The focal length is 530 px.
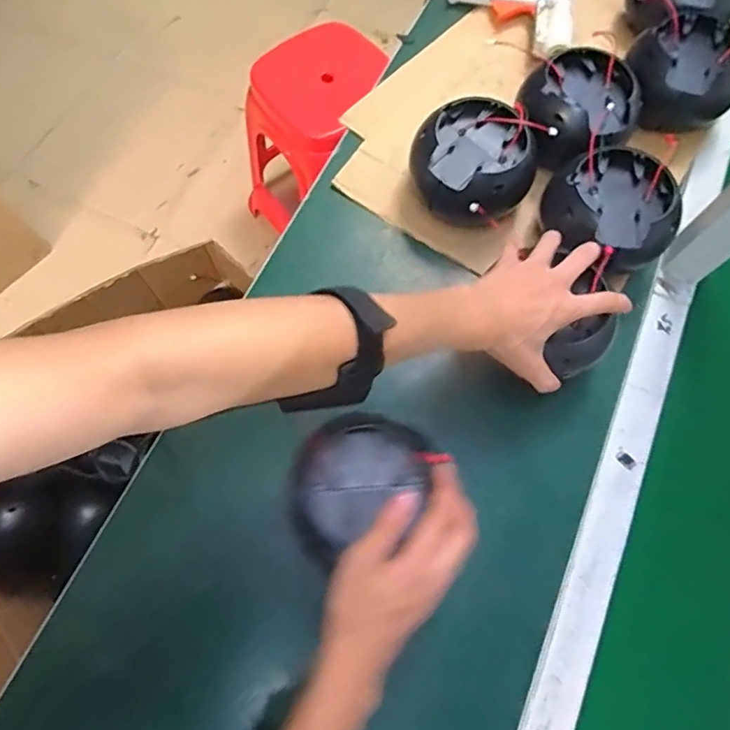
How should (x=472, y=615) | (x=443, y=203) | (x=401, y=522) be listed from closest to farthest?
(x=401, y=522) → (x=472, y=615) → (x=443, y=203)

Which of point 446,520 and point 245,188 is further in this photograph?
point 245,188

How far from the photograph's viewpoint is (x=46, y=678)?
456 mm

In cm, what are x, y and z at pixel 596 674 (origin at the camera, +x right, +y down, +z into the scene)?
(28.8, 38.3, 69.2)

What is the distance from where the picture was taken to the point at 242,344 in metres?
0.284

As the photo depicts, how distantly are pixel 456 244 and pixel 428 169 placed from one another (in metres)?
0.094

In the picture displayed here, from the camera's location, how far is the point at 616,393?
55.0 cm

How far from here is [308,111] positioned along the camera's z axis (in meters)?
1.085

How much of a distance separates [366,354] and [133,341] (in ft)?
0.470

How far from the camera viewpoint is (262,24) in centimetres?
169.4

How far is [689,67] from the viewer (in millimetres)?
582

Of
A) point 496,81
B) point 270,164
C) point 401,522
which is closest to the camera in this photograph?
point 401,522

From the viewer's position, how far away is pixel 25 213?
55.97 inches

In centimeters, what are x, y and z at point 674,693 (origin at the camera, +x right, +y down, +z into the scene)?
(33.6, 35.5, 60.7)

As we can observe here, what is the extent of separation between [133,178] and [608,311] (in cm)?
143.0

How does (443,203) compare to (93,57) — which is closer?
(443,203)

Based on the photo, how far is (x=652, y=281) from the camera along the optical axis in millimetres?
582

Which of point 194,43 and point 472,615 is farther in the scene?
point 194,43

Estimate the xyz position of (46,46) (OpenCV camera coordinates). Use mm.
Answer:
(-1006, -1007, 1601)

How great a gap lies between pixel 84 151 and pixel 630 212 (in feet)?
5.037

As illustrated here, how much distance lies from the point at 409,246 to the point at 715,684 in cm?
56.0

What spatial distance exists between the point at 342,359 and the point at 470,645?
30.2cm

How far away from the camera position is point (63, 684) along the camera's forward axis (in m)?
0.456
